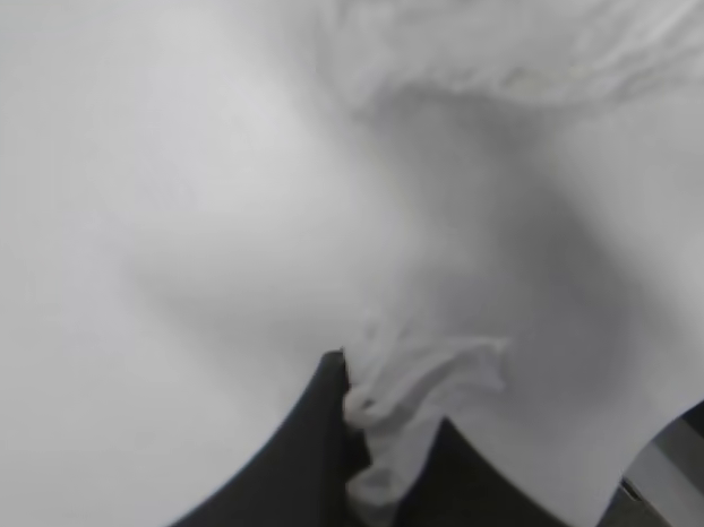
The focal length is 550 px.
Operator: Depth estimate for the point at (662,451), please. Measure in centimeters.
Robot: 17.2 centimeters
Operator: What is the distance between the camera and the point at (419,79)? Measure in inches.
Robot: 5.1 inches
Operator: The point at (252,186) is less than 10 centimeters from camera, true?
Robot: no
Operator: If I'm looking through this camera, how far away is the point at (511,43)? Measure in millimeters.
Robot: 127 millimeters
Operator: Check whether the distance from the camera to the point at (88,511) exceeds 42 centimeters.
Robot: no
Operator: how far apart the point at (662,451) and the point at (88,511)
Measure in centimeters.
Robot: 18.0 centimeters
